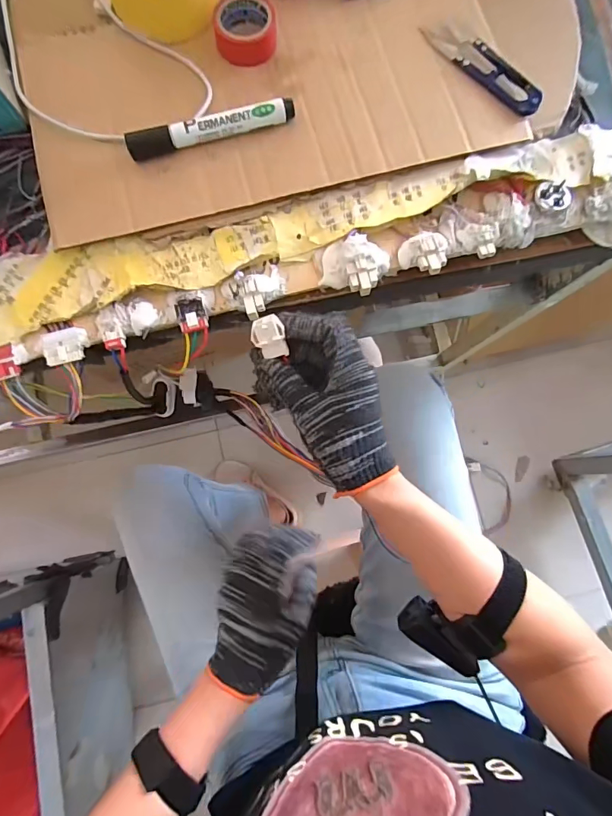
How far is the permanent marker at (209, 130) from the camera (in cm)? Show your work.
Edges: (127, 150), (295, 111)
Real span across the view ≈ 13.3 cm
Apparent span = √((295 − 127)² + (150 − 111)²) = 172 px
Focal length ≈ 430 px
Distance = focal length × real span / apparent span = 430 × 13.3 / 172 = 33.2 cm
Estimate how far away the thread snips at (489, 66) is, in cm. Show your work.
Edges: (425, 29), (533, 115)
Real span across the view ≈ 11.2 cm
Apparent span = √((533 − 425)² + (115 − 29)²) = 138 px
Distance = focal length × real span / apparent span = 430 × 11.2 / 138 = 34.9 cm
